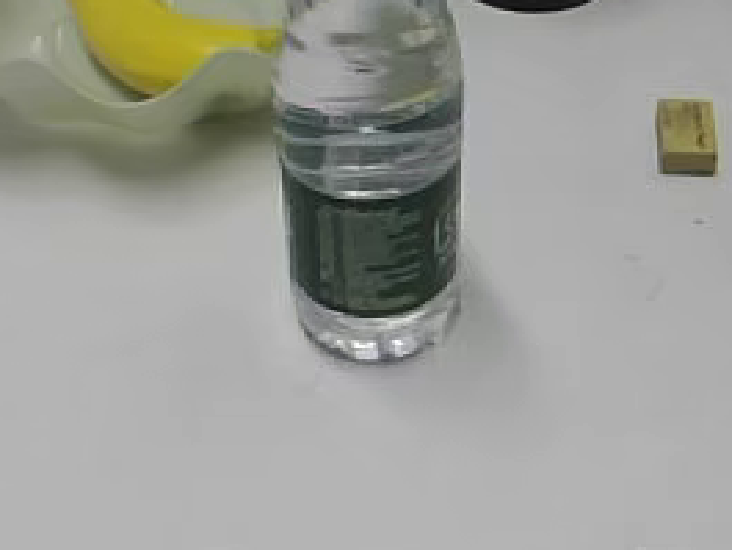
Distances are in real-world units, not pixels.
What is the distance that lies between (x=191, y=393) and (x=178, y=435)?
0.057ft

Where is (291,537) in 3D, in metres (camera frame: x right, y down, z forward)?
(-0.023, 0.080, 0.411)

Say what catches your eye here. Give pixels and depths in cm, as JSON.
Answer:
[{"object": "bottle", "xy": [371, 128], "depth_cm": 38.1}]

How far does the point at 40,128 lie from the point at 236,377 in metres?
0.16

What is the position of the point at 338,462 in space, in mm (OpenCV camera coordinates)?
(-9, 60, 430)

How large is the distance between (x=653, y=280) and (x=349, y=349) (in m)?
0.11

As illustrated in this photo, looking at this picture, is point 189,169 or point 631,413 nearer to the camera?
point 631,413

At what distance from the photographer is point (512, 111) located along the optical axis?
551 millimetres

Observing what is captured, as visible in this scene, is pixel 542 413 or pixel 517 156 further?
pixel 517 156

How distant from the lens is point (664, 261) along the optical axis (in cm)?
48.8

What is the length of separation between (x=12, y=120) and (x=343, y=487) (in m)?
0.23

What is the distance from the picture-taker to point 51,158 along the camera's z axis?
0.54m

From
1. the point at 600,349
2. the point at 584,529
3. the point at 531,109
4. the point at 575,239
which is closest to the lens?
the point at 584,529

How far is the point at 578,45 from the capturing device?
58.0 cm

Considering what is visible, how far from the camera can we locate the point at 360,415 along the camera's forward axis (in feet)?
1.45

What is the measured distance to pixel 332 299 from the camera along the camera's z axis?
43.5 centimetres

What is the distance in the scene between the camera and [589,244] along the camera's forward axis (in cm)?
49.5

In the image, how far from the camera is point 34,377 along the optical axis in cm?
45.9
